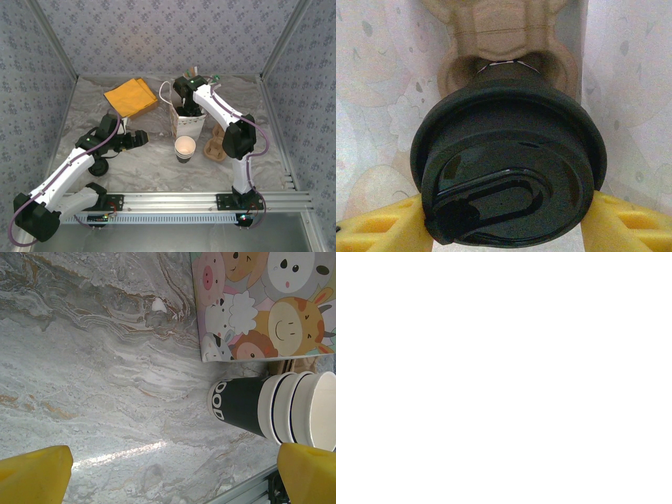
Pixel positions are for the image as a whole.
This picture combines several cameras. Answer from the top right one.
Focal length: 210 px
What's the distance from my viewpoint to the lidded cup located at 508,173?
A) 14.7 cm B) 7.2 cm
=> B)
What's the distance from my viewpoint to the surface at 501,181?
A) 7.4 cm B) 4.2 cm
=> A)
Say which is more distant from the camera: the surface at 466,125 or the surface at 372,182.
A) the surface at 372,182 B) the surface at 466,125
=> A)
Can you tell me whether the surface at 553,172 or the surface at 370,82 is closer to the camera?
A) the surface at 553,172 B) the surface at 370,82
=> A)
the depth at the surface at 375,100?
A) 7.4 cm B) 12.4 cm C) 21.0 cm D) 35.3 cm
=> B)
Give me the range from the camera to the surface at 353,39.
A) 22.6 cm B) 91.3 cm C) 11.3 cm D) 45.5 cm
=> C)
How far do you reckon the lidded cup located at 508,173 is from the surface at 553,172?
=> 1.6 cm
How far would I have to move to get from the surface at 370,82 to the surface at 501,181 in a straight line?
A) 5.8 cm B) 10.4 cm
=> B)
